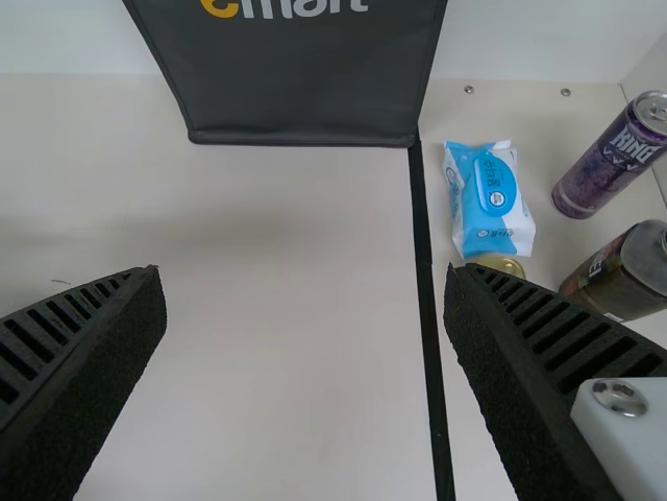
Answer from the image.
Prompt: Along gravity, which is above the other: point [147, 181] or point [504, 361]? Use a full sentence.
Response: Of point [147, 181] and point [504, 361], point [504, 361] is higher.

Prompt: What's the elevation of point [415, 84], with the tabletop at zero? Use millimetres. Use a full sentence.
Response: Point [415, 84] is 99 mm above the tabletop.

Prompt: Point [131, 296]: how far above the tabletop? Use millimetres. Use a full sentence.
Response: Relative to the tabletop, the height of point [131, 296] is 344 mm.

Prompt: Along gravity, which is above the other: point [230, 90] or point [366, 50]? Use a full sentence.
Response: Of point [230, 90] and point [366, 50], point [366, 50] is higher.

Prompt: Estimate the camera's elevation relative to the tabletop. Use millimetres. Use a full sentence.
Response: The lens's height over the tabletop is 435 mm.

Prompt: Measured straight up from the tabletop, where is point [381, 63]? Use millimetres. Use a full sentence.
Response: Point [381, 63] is 127 mm above the tabletop.

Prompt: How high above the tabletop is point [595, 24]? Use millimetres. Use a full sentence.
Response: Point [595, 24] is 89 mm above the tabletop.

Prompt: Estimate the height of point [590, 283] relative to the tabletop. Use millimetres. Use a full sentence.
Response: Measured up from the tabletop, point [590, 283] is at 64 mm.

